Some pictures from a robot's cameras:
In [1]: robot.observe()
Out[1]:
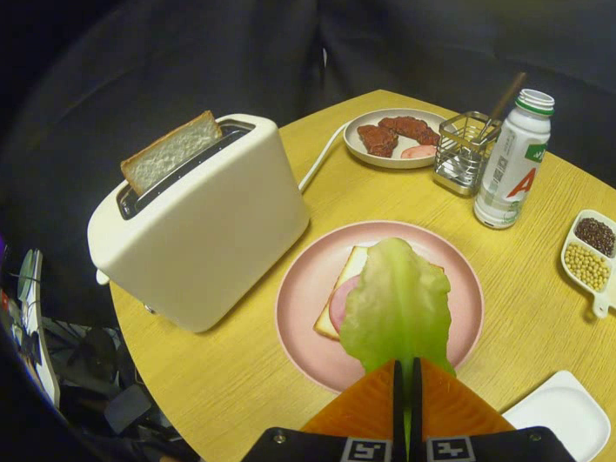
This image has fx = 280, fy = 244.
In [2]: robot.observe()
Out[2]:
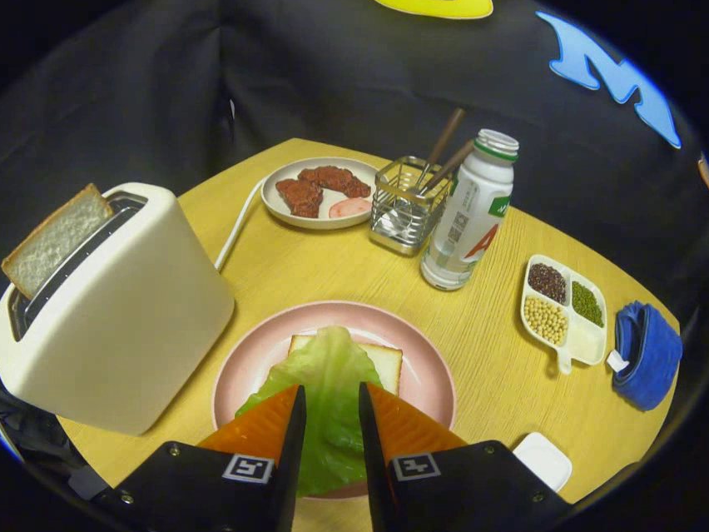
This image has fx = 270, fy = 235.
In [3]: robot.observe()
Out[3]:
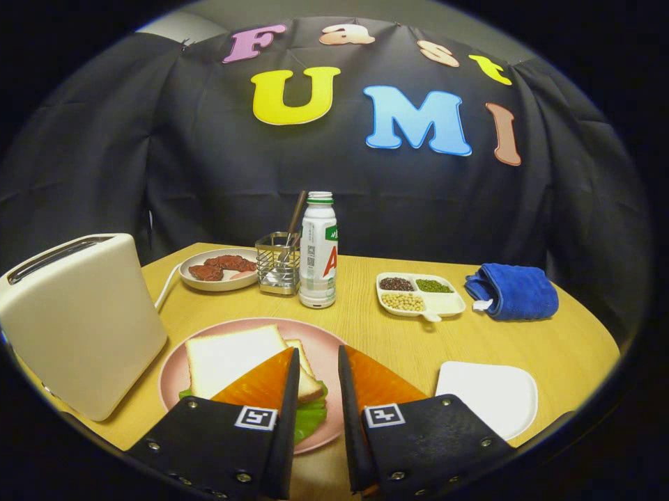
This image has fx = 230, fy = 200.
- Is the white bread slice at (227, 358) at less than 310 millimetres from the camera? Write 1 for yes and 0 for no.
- 1
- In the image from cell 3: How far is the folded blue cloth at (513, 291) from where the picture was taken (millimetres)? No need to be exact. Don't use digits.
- three hundred fifteen millimetres
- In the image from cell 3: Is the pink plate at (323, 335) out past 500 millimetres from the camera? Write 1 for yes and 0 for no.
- 0
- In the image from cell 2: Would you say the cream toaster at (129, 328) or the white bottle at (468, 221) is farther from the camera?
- the white bottle
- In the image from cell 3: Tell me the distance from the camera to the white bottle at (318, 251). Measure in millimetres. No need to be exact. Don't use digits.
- three hundred thirty-six millimetres
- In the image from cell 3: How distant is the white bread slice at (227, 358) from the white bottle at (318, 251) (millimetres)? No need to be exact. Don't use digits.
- two hundred twenty-five millimetres
